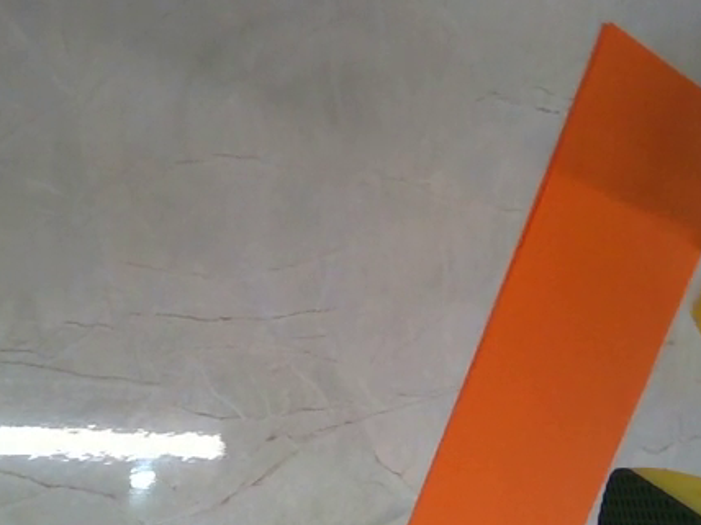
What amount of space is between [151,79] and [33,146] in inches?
0.93

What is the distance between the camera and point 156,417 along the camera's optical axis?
13.3 centimetres

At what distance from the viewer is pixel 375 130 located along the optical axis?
0.473 feet

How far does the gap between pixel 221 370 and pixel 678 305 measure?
0.608 ft

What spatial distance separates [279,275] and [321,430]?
1.82 inches

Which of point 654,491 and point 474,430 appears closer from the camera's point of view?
point 654,491

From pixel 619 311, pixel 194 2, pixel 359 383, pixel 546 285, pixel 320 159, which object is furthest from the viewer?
pixel 619 311

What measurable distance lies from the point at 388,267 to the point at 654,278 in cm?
12.1

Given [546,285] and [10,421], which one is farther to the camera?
[546,285]

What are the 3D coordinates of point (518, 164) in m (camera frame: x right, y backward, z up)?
(0.044, -0.175, 0.026)

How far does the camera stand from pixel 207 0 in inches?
4.45

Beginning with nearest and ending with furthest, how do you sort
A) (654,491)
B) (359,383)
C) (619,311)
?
(654,491), (359,383), (619,311)

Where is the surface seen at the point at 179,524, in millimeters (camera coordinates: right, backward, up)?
(-39, -144, -60)

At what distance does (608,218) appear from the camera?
0.21m

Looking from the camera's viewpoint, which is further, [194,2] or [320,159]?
[320,159]

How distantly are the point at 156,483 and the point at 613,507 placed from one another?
91 mm

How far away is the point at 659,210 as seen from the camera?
22.2 cm

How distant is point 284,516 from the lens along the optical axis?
0.537 feet

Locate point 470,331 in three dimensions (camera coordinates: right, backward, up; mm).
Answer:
(33, -184, -19)

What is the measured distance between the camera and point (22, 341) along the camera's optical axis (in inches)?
4.37

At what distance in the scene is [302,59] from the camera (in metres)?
0.13

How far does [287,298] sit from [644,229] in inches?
5.31

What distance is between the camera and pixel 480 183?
0.17 m
